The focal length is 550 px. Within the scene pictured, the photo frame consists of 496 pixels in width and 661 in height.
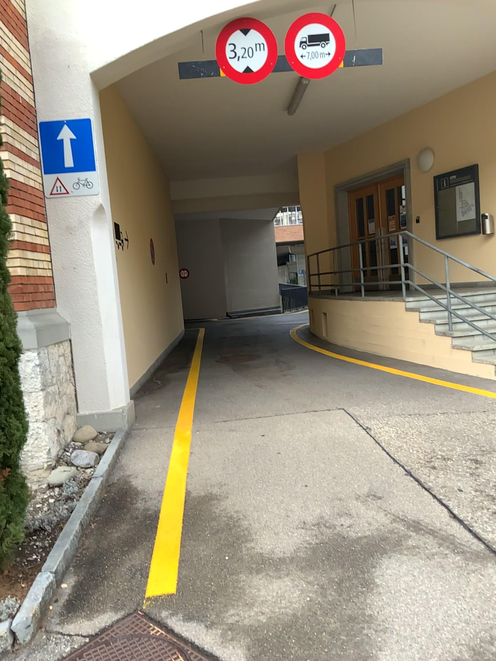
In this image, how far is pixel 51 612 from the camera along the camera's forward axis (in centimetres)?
268

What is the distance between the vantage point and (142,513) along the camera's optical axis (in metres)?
3.63

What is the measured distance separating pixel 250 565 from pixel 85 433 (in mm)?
2534

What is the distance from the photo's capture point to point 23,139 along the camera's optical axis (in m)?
4.38

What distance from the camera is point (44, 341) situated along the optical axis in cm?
477

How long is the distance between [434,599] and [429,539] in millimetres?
521

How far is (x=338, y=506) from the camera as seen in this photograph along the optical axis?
3500 millimetres

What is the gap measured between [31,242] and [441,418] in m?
3.88

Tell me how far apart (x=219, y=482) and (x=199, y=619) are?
151 cm

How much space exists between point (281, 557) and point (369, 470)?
1273 mm

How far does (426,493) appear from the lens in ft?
11.6

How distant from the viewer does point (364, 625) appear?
238 cm

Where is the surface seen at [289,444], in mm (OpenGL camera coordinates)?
(361, -1028, -4672)

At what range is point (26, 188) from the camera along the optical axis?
4.52 metres

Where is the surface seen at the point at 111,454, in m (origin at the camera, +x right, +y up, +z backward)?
(-1.13, -1.10, -4.59)

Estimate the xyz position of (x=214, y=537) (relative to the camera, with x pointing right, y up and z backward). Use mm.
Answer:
(-192, -1268, -3258)

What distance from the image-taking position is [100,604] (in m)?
2.71
